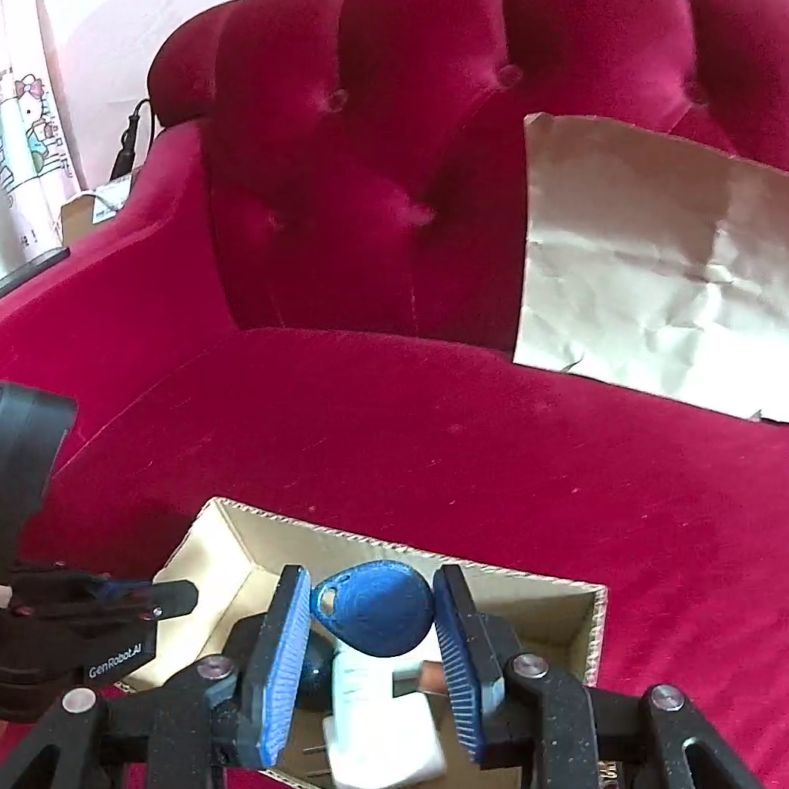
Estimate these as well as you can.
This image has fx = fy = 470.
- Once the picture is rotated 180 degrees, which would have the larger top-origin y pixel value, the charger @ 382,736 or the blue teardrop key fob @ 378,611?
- The blue teardrop key fob.
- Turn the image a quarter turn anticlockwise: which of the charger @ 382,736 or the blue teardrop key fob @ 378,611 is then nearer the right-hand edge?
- The charger.
